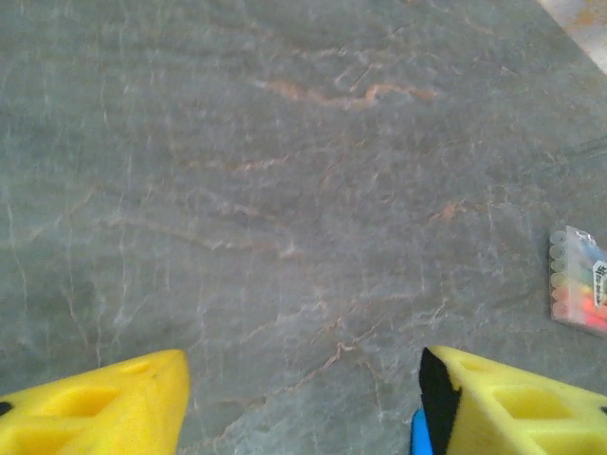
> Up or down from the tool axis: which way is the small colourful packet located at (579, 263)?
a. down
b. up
a
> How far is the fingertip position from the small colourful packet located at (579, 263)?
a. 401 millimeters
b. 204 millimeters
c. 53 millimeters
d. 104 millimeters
a
